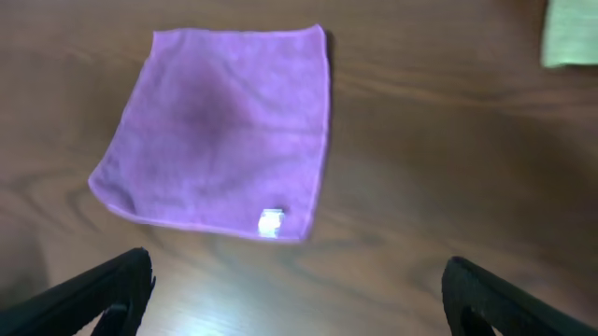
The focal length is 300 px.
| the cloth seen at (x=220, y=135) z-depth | 40.4 centimeters. |
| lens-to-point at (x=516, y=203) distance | 32.9 centimeters. |
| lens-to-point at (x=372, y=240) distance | 33.6 centimeters. |
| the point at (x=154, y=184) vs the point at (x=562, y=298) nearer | The point at (x=562, y=298). |
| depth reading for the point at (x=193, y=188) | 38.4 centimeters. |
